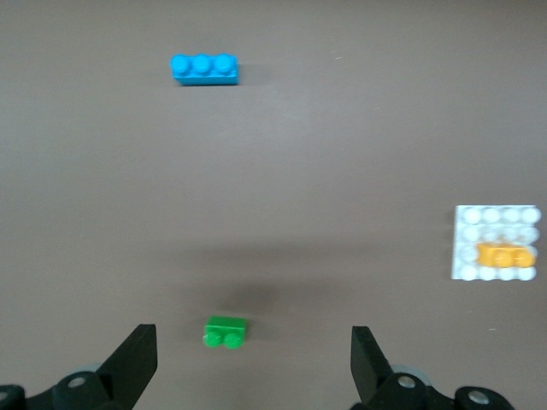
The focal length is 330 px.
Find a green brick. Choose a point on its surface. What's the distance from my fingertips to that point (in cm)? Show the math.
Where the fingertips would meet: at (255, 333), depth: about 16.4 cm
Green brick: at (225, 330), depth: about 53.5 cm
Forward = object depth - fingertip depth = 53.5 - 16.4 = 37.1 cm
Right of the fingertips: about -7.2 cm
Down from the fingertips: about 13.5 cm
Total distance = sqrt(forward^2 + right^2 + down^2) = sqrt(37.1^2 + (-7.2)^2 + 13.5^2) = 40.1 cm
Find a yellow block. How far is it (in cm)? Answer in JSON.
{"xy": [505, 256], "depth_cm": 51.2}
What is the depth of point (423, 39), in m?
0.518
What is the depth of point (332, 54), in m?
0.521
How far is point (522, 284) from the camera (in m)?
0.574
